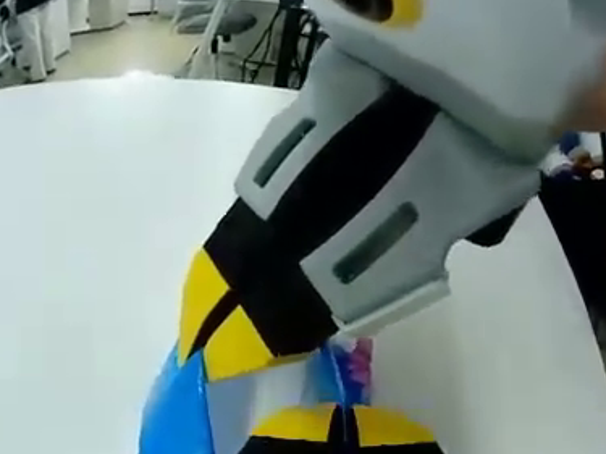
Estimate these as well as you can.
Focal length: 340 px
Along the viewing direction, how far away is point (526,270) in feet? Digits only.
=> 0.9
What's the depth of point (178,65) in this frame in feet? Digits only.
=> 7.6
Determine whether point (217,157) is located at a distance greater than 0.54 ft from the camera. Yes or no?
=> yes
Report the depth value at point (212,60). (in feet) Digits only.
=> 6.9
